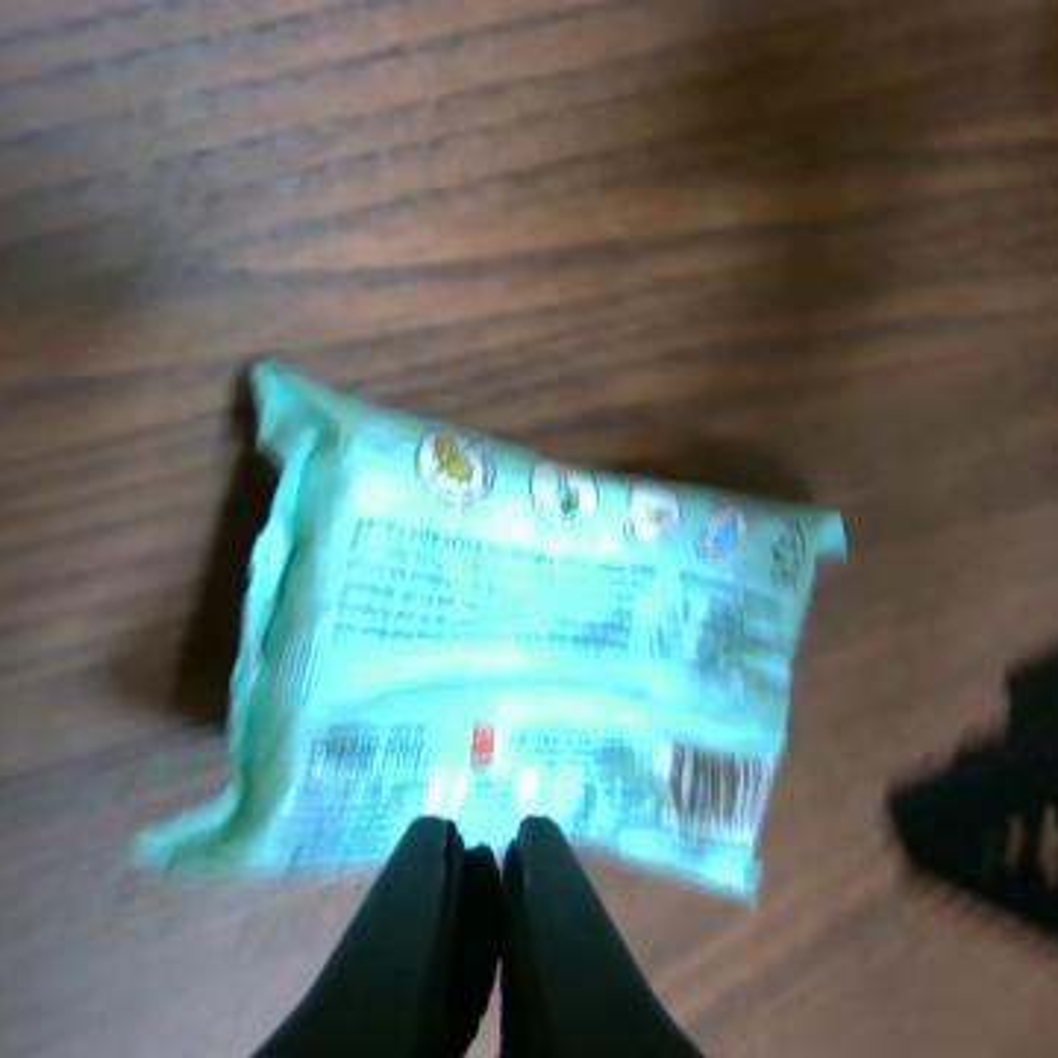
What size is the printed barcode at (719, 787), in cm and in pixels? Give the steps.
Actual size ≈ 1.6 cm
Endpoints: (712, 840), (724, 752)
Size in the image = √((724 - 712)² + (840 - 752)²) = 89 px
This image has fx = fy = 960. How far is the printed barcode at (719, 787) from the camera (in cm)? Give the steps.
Depth = focal length × actual size / size in the image = 960 × 1.6 / 89 = 17.3 cm
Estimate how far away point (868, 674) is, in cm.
22.4
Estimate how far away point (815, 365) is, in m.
0.198
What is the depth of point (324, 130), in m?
0.150
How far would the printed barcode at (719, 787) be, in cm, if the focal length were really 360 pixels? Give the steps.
Depth = focal length × actual size / size in the image = 360 × 1.6 / 89 = 6.5 cm
